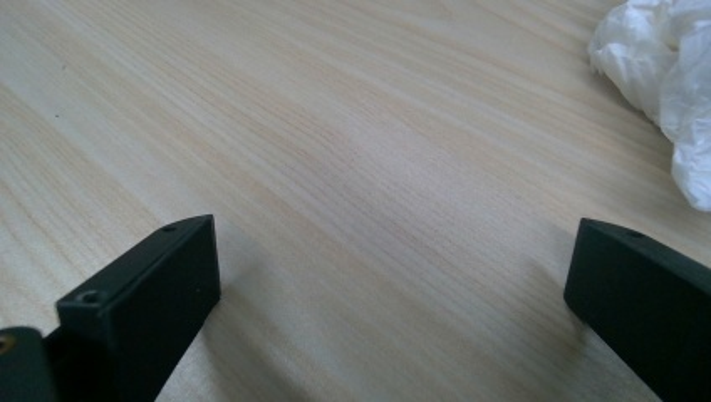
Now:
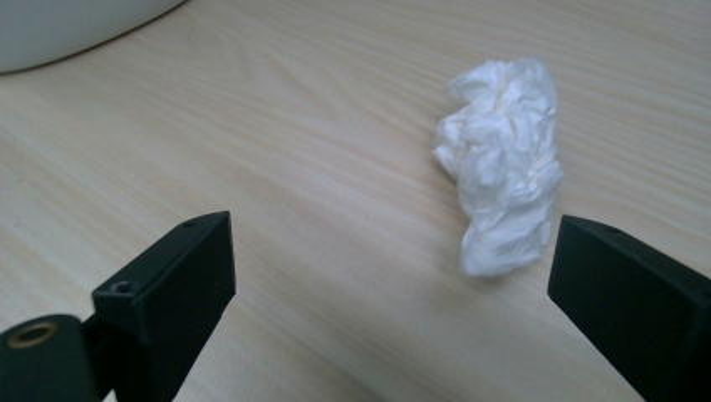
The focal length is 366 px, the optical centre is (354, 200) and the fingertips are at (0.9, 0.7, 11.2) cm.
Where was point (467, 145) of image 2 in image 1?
[680, 25]
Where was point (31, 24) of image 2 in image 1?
out of view
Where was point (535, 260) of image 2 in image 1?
out of view
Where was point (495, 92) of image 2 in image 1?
out of view
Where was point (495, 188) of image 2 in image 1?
out of view
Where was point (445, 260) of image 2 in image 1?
[615, 197]
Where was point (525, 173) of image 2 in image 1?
out of view
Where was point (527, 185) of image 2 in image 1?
out of view
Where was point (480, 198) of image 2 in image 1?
[703, 100]
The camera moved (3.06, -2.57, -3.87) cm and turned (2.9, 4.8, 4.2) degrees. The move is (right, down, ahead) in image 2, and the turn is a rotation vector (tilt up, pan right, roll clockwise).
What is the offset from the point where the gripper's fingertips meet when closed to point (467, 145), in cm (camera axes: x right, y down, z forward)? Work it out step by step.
Same point in image 1: (680, 25)
Lens distortion: small
Corrected for the turn = (680, 25) rotated by (-2.9, -4.8, -4.2) degrees = (611, 37)
Parallax in x = 611 - 467 = 144 px
Pixels from centre = 611 - 354 = 257 px
Depth = (focal length * move right - pixels from centre * move ahead) / parallax = (366 * 3.06 - 257 * (-3.87)) / 144 = (1119.96 - (-994.59)) / 144 = 2114.55 / 144 = 14.7 cm
Right of the camera = (x - centre x) * depth / focal length = (467 - 354) * 14.7 / 366 = 4.5 cm
Down from the camera = (y - centre y) * depth / focal length = (145 - 200) * 14.7 / 366 = -2.2 cm
Offset = (right, down, depth) - fingertips = (4.5, -2.2, 14.7) - (0.9, 0.7, 11.2) = (3.6, -2.9, 3.5) cm
Between the fingers? no
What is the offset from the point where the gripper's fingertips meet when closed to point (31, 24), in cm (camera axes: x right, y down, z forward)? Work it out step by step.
Same point in image 1: out of view, so can't triangulate
Estimated depth ~ 18.3 cm
Right of the camera ~ -16.3 cm
Down from the camera ~ -8.9 cm
Offset = (right, down, depth) - fingertips = (-16.3, -8.9, 18.3) - (0.9, 0.7, 11.2) = (-17.2, -9.6, 7.1) cm
Between the fingers? no
